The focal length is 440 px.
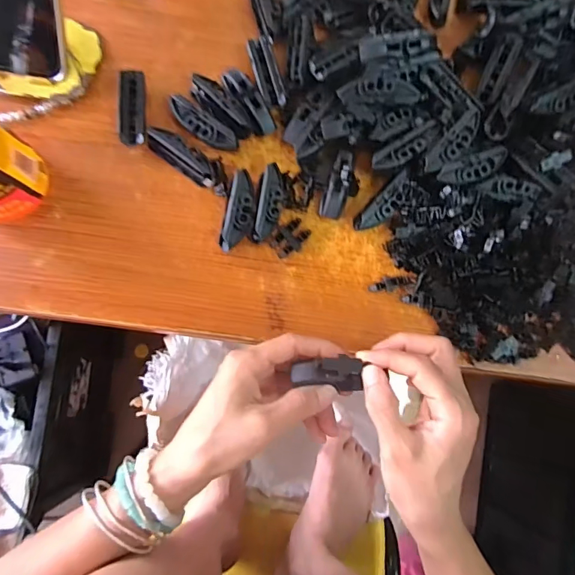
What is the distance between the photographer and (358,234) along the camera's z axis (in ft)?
1.273

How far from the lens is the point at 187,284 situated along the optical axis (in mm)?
369

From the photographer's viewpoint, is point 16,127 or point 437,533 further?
point 16,127

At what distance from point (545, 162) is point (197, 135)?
0.301 m

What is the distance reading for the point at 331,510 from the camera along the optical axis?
0.480 m

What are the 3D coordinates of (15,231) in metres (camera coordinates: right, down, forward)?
(-0.225, -0.046, 0.364)

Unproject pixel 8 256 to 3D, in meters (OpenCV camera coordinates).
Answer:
(-0.229, -0.025, 0.360)

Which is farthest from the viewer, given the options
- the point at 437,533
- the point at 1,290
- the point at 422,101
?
the point at 422,101

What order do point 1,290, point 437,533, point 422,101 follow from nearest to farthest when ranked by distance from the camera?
point 437,533 < point 1,290 < point 422,101

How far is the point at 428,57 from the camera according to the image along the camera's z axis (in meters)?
0.383

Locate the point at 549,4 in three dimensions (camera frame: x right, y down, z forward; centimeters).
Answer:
(24.8, -26.8, 41.5)

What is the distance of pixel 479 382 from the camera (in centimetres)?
97.3

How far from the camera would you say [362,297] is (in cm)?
37.7

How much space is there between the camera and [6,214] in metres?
0.353

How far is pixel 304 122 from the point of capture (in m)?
0.387

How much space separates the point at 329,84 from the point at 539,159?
0.644 feet

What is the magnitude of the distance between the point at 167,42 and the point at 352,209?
235 mm

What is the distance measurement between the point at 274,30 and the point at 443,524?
1.379 feet

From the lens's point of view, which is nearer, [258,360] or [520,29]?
[258,360]

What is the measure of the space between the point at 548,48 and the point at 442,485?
0.385m

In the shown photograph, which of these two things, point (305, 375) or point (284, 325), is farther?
point (284, 325)

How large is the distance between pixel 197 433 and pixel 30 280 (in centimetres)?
20.0

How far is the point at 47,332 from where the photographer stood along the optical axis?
0.631m
